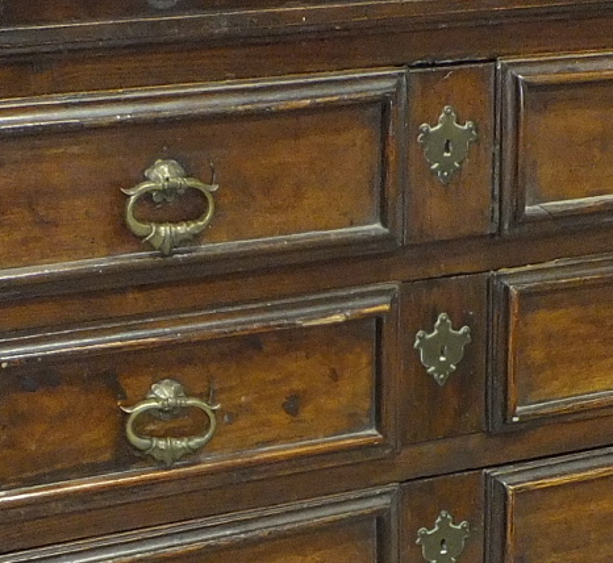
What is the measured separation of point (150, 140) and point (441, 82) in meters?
0.30

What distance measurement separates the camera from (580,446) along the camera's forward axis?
6.62ft

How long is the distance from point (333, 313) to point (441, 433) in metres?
0.20

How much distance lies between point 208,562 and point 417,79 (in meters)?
0.52

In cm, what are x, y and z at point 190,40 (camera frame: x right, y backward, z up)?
(-10, -171, 22)

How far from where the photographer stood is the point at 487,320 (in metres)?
1.92

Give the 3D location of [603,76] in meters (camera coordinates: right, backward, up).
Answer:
(0.29, -1.89, 0.20)

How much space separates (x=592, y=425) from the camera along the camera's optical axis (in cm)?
201

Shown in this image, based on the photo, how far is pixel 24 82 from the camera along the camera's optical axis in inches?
65.5

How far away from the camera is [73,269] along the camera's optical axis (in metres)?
1.71

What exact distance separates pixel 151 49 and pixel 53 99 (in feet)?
0.33

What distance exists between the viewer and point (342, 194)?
1.82 meters

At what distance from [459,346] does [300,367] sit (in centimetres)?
18

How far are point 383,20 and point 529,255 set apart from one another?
0.30 meters

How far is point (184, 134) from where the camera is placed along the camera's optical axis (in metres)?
1.73

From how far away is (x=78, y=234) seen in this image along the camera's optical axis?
1.71 metres

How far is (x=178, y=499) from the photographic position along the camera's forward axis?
183cm

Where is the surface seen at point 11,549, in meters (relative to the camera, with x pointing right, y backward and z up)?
(-0.28, -1.78, -0.25)
